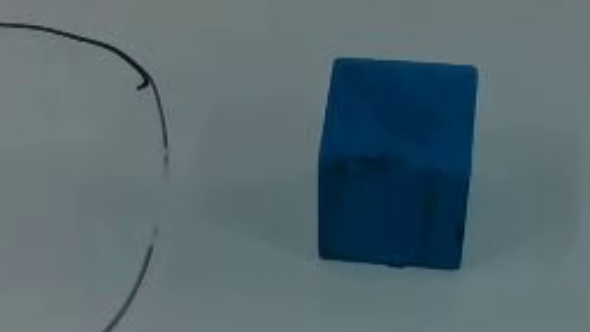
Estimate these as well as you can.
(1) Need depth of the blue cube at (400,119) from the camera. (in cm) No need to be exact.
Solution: around 46 cm
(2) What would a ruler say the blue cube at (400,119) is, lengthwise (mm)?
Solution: around 68 mm
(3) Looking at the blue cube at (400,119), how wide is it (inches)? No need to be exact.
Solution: around 2 in
